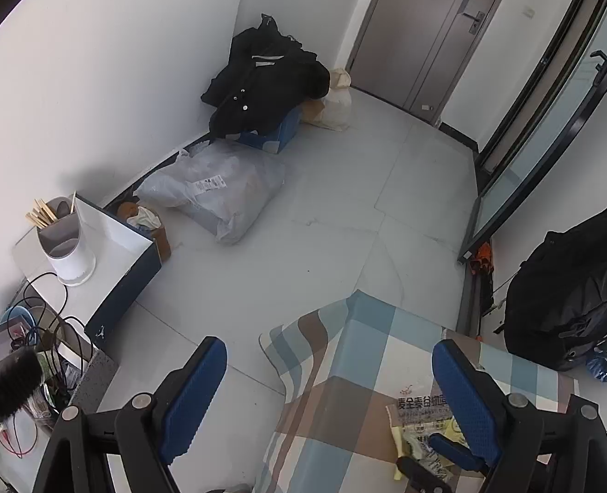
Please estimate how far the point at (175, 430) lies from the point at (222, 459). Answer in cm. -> 59.4
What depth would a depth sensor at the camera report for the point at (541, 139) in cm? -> 77.6
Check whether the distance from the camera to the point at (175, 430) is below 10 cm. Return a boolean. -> True
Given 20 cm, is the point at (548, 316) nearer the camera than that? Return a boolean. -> False
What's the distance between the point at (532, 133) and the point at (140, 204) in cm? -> 157.1
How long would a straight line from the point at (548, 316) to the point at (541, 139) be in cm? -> 85.4
